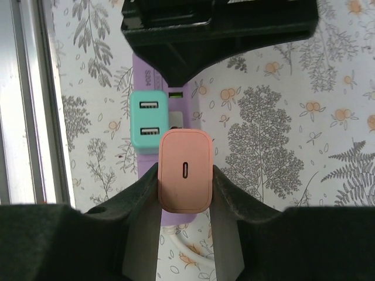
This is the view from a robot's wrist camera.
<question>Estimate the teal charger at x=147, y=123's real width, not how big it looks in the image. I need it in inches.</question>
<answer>1.0 inches</answer>
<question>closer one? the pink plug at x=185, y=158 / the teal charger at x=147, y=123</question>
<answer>the pink plug</answer>
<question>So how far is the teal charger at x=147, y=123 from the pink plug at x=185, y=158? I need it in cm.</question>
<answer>5.1 centimeters</answer>
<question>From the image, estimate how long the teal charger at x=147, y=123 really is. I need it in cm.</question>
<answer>4.4 centimeters</answer>
